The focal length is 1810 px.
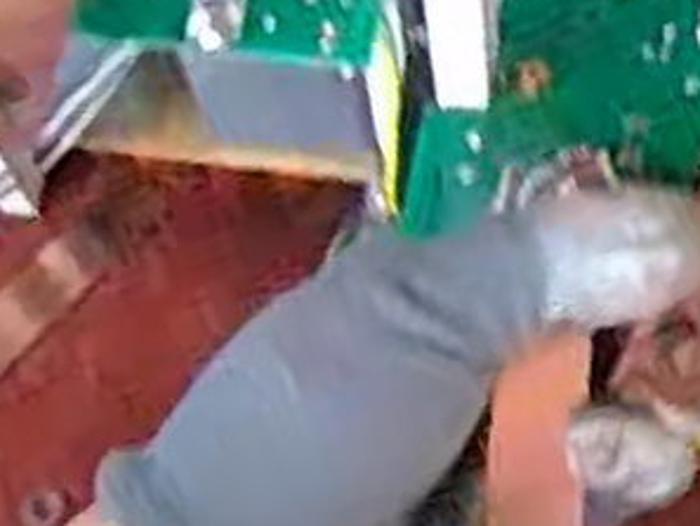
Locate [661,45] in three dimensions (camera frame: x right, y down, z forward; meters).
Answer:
(0.061, -0.043, 0.356)

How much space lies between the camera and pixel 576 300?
313mm

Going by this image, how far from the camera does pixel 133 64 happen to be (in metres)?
0.465

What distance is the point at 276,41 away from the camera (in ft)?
1.201

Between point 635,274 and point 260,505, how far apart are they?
0.077 meters

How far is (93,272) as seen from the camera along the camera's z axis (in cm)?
54.1

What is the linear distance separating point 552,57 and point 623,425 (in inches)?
3.22

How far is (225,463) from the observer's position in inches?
12.70

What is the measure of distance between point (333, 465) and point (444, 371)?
2.6cm

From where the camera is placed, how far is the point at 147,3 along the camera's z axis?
369 millimetres

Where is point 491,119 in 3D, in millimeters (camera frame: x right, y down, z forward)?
(28, -28, 353)

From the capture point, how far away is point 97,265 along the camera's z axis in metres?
0.542

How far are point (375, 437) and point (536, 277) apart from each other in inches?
1.58

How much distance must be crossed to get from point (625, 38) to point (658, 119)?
19mm

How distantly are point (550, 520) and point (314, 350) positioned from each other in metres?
0.053

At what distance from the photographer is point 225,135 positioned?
1.571 ft

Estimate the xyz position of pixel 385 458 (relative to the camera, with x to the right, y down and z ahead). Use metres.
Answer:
(0.006, 0.035, 0.321)

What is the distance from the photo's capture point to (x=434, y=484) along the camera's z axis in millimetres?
322
